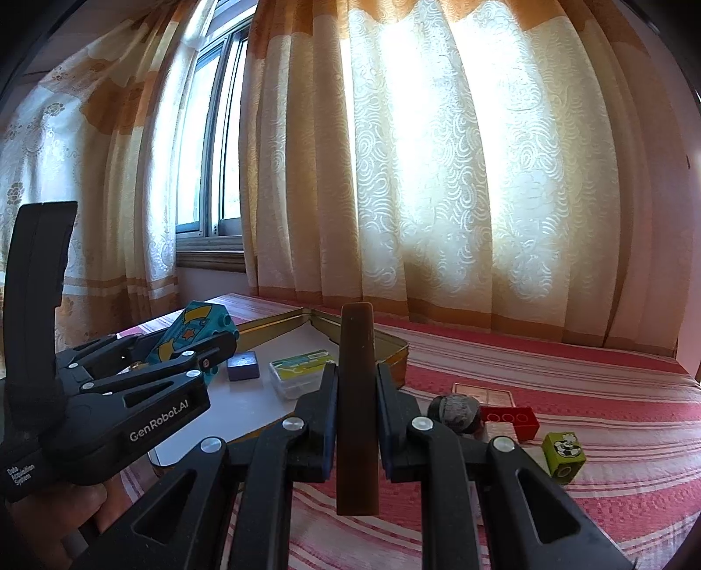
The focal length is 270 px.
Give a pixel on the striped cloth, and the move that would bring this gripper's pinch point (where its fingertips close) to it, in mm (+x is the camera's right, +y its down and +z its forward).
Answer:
[569,386], offset (297, 79, 139)

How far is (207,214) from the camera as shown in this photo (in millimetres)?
853

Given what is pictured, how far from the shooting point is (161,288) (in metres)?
0.801

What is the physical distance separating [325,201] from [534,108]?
43.9 centimetres

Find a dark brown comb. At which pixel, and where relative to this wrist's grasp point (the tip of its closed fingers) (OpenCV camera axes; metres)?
(357, 407), offset (0.001, 0.004, -0.031)

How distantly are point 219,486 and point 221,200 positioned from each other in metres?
1.035

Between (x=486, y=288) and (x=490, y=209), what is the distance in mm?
137

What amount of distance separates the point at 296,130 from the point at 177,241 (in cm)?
72.4

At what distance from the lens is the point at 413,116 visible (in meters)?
0.408

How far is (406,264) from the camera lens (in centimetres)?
50.9

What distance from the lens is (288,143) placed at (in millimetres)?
488

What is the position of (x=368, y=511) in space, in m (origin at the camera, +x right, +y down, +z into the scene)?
(0.005, 0.072, 0.073)

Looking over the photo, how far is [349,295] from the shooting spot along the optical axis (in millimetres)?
555

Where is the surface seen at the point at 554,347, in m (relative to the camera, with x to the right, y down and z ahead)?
(0.360, 0.081, 0.378)

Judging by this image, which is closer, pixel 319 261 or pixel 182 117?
pixel 319 261

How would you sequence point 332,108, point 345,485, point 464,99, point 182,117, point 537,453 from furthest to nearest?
point 182,117 → point 332,108 → point 464,99 → point 537,453 → point 345,485

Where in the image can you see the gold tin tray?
(394, 346)

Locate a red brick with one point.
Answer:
(510, 418)

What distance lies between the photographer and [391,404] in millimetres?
88

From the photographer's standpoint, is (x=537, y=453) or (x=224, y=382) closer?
(x=537, y=453)

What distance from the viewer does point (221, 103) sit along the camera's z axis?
0.719 meters
